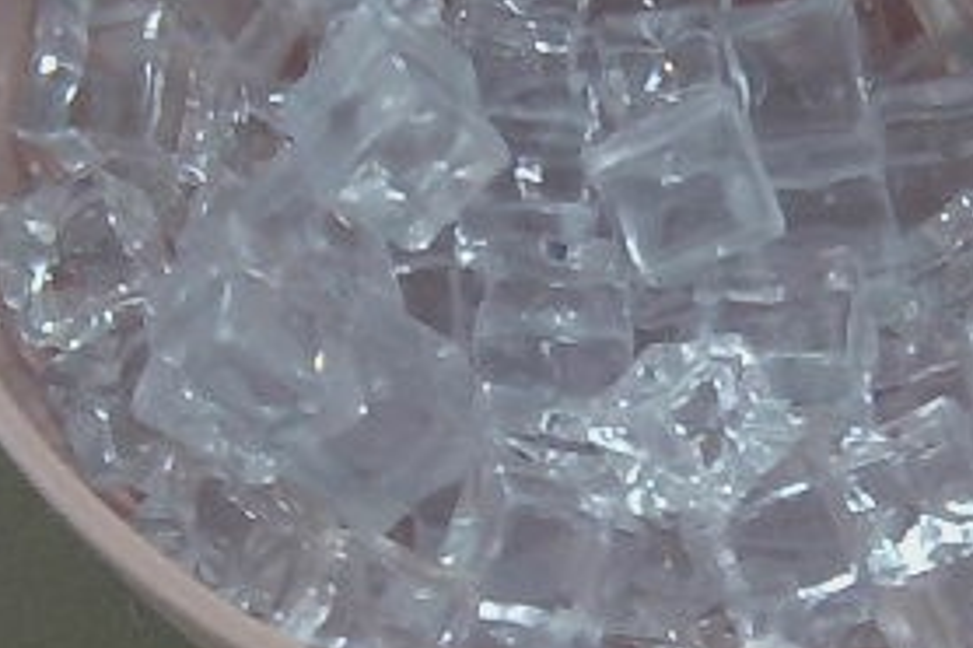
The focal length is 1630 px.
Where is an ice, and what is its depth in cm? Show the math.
Position in the image: (680, 173)
Edge pixels: (650, 113), (722, 257)
Span in the image = sqrt((722 - 650)**2 + (257 - 113)**2) = 161 px
True span ~ 2.4 cm
Distance = focal length * true span / span in the image = 1630 * 2.4 / 161 = 24.3 cm
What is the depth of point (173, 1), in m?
0.240
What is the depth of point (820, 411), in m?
0.230
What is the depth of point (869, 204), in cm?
24.9
